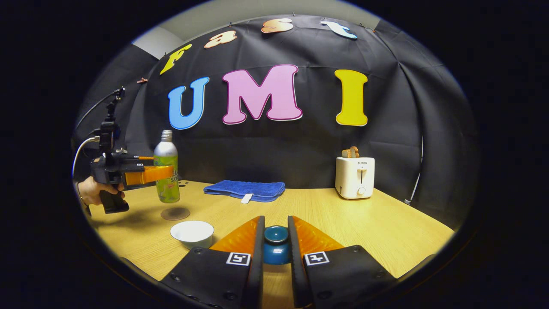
(1) depth of the spot at pixel 224,60
I need it in centimeters. Answer in a sentence.
Solution: That's 60.4 centimetres.
(2) What is the direct line distance between the spot at pixel 195,103 and the spot at pixel 352,83 (centimeters)? Tell me briefly.
Solution: Approximately 86.3 centimetres.
(3) closest to cam between the spot at pixel 244,116 and the spot at pixel 352,83? Answer in a sentence.
Solution: The spot at pixel 352,83 is nearer the lens.
(4) What's the extra depth of the spot at pixel 195,103 beyond the spot at pixel 188,205 (centimeters)? Answer in a sentence.
Solution: My estimate is 24.8 centimetres.
